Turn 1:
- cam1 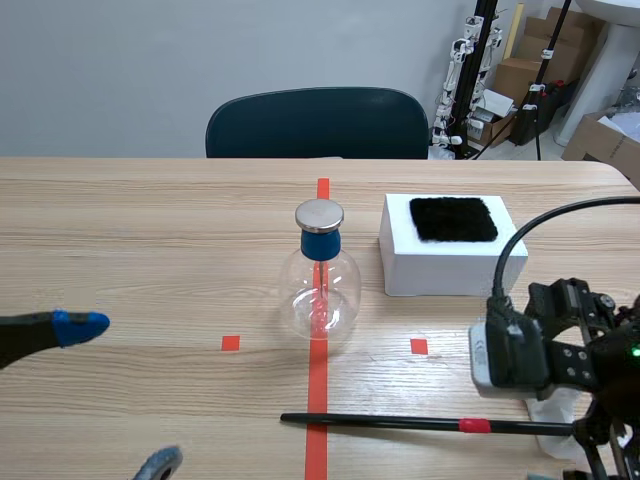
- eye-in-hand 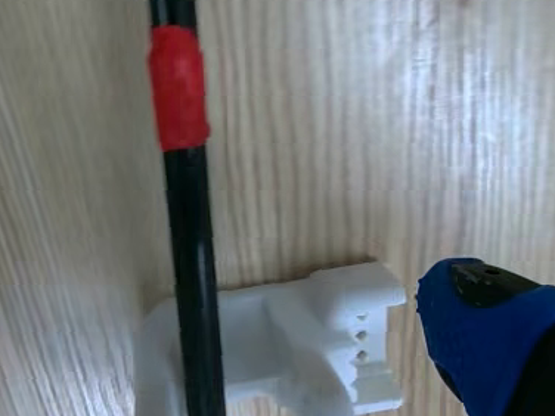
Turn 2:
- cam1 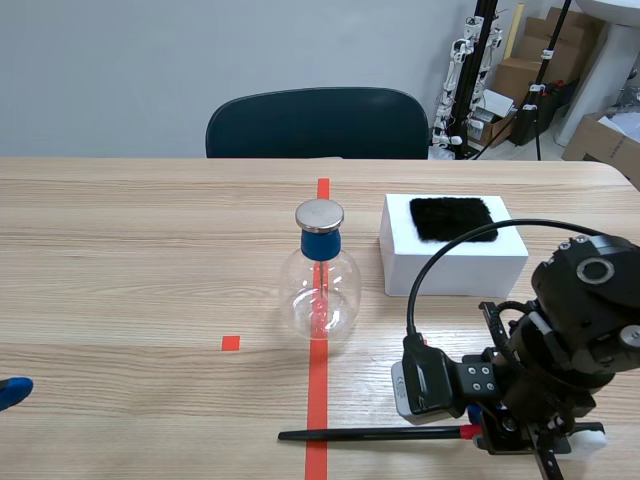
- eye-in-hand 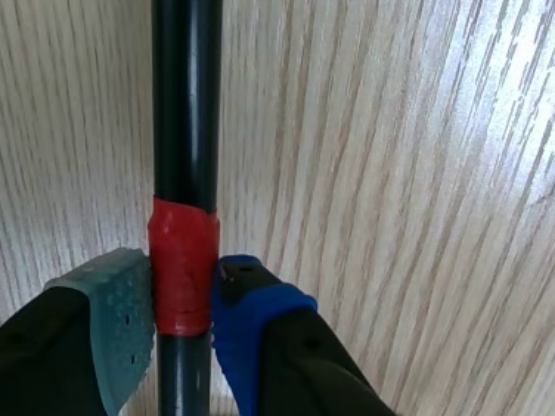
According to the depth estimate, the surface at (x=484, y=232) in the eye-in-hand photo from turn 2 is 14 centimeters from the camera.
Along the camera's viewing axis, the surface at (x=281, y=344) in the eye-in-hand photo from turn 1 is 17 centimeters out.
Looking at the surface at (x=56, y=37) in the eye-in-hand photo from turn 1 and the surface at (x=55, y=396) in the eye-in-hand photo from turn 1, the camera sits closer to the surface at (x=56, y=37) in the eye-in-hand photo from turn 1.
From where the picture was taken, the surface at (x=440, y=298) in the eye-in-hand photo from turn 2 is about 15 centimeters away.
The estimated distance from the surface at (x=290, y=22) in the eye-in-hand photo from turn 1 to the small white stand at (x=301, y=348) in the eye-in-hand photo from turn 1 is 9 centimeters.
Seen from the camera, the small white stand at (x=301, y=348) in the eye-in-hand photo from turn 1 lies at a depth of 17 centimeters.
